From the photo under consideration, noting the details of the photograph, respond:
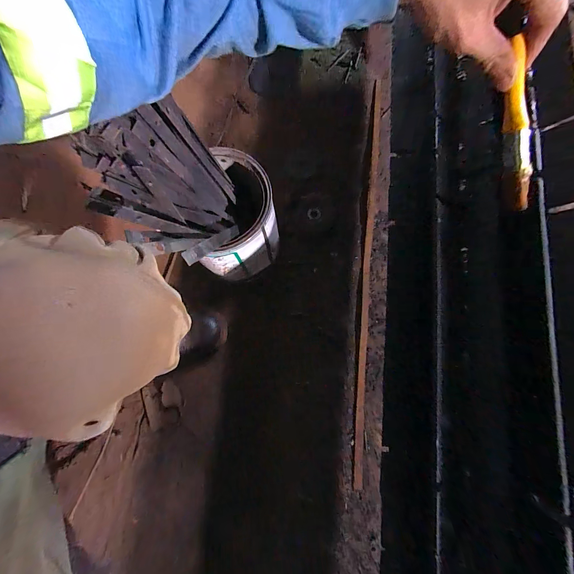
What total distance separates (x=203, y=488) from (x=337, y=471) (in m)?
0.250

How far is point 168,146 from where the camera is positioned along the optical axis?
13.23 inches

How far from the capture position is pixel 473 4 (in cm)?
20.9

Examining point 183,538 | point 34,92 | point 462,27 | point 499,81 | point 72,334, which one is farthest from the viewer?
point 183,538

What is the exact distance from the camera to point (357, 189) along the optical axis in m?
0.631

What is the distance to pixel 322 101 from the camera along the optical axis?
2.210ft

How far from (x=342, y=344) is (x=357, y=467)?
0.224m

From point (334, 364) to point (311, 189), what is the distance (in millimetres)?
380

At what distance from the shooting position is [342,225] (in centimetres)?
61.9

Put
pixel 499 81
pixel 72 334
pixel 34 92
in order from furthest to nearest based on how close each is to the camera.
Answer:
pixel 499 81, pixel 34 92, pixel 72 334

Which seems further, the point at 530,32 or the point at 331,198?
the point at 331,198

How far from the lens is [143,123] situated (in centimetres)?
29.9

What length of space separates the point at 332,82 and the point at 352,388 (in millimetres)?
689

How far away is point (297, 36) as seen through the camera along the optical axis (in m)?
0.261

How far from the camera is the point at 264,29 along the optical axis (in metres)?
0.248

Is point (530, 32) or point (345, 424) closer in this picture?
point (530, 32)

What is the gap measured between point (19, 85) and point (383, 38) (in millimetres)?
777

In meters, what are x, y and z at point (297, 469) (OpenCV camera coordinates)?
(0.020, 0.349, 0.553)

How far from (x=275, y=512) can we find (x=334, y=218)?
58.3 cm

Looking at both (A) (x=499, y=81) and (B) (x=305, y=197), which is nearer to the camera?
(A) (x=499, y=81)

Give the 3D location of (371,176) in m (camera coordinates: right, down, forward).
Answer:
(0.186, -0.244, 0.637)

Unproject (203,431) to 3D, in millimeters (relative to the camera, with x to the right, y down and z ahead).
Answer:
(-163, 280, 560)

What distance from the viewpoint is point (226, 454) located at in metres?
0.551
